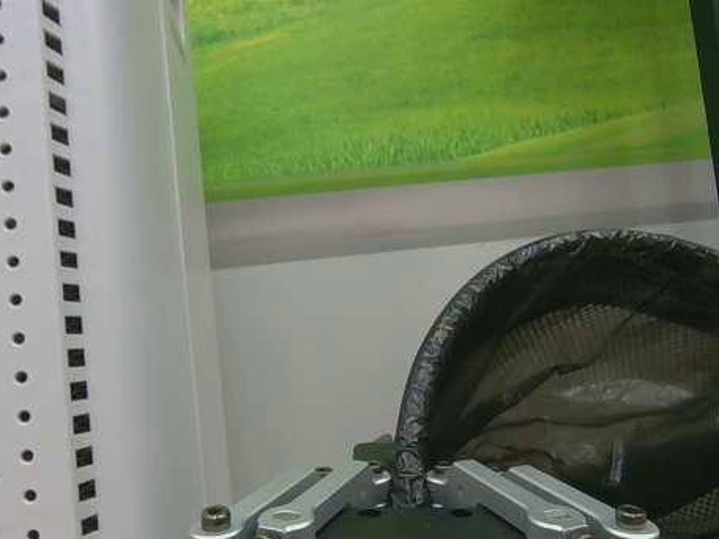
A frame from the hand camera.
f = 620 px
Input: Farther one, the spot at pixel 659,205 or the spot at pixel 8,440?
Output: Looks like the spot at pixel 659,205.
Input: Find how much deeper the spot at pixel 429,196 is than the spot at pixel 106,353 in this image. No need to be exact.
Output: The spot at pixel 429,196 sits 53 cm further back.
Input: For my depth test, please say which of the spot at pixel 201,413 and the spot at pixel 365,232 is the farther object.
Output: Probably the spot at pixel 365,232.
Input: What is the depth value of the spot at pixel 464,221? No need to be exact.
Output: Roughly 80 cm.
Input: What's the as-the-crow-flies distance from the spot at pixel 429,196 to the spot at pixel 464,221? No need to be exact.
Output: It comes to 5 cm.
Input: Tell me the distance between the spot at pixel 106,353 and the spot at pixel 201,413. No need to be exact.
Output: Around 16 cm.
